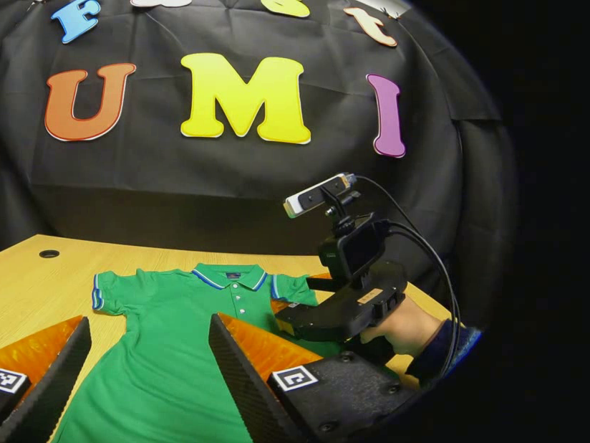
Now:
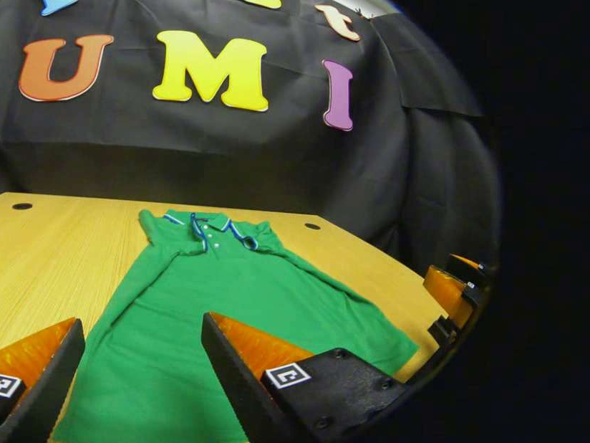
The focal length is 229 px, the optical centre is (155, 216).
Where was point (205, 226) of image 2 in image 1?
[235, 284]
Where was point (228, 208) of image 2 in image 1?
[268, 257]
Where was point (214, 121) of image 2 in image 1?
[251, 159]
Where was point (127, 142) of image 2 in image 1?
[156, 187]
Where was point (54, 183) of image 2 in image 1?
[85, 227]
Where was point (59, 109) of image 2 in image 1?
[85, 150]
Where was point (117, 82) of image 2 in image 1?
[143, 117]
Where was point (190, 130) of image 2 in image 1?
[224, 172]
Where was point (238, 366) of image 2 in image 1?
on the gripper
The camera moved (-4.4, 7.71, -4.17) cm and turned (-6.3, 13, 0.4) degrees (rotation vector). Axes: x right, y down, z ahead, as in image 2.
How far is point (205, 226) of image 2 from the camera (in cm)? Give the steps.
In image 1: (235, 284)
Lens distortion: too large to triangulate
Depth ≈ 48.9 cm
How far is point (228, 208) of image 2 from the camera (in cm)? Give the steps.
In image 1: (268, 257)
Lens distortion: too large to triangulate
Depth ≈ 61.2 cm
